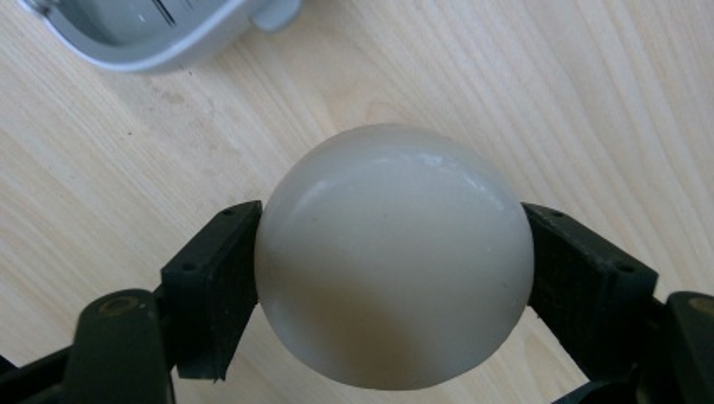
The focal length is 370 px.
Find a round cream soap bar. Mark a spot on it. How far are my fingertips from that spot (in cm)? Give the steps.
Where the fingertips would meet: at (385, 223), depth ≈ 11.2 cm
Round cream soap bar: at (394, 243), depth ≈ 7.1 cm
Ahead = object depth - fingertip depth = 7.1 - 11.2 = -4.1 cm
Right of the fingertips ≈ -0.1 cm
Down from the fingertips ≈ 0.1 cm
Total distance = √(ahead² + right² + down²) = √((-4.1)² + (-0.1)² + 0.1²) = 4.1 cm
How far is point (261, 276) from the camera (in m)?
0.076
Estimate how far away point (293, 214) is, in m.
0.071
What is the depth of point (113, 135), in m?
0.178
